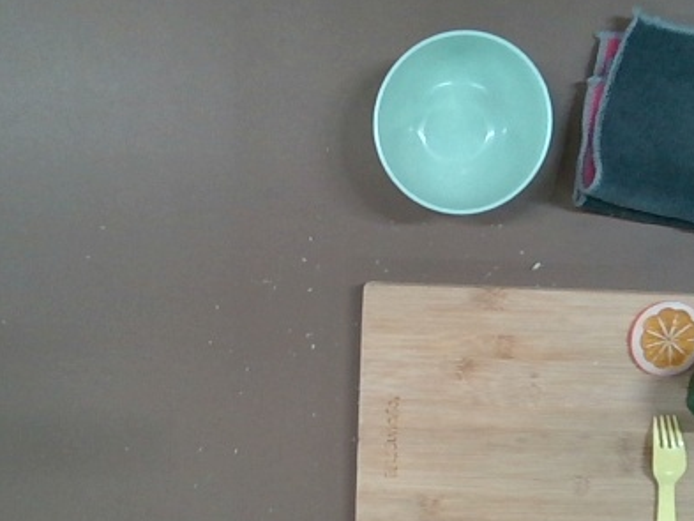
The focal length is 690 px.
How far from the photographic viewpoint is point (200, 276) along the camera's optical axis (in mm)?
539

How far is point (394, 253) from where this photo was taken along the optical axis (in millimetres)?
529

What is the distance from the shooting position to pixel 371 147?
522 millimetres

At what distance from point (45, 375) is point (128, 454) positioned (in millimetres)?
93

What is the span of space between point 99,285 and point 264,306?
131 mm

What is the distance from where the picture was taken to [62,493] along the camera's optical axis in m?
0.563

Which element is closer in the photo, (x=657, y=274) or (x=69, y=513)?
(x=657, y=274)

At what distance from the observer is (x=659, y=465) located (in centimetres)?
50.9

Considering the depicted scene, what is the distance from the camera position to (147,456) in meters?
0.556

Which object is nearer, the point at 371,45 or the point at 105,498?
the point at 371,45

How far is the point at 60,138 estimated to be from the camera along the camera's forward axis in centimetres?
53.4

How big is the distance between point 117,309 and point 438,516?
30.6 centimetres

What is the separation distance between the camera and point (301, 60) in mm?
519

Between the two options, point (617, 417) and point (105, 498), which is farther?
point (105, 498)

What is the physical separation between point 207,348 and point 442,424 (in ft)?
0.642

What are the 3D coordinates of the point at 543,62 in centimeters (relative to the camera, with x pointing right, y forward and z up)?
(14.4, 51.0, 14.5)

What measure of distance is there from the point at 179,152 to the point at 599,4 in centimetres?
32.8

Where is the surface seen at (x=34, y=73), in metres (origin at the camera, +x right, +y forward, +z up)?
(-0.234, 0.530, 0.139)

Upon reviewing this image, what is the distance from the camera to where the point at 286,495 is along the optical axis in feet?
1.815

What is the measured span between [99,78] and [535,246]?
1.156 feet

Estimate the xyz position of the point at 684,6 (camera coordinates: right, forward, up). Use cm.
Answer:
(24.5, 50.1, 18.4)
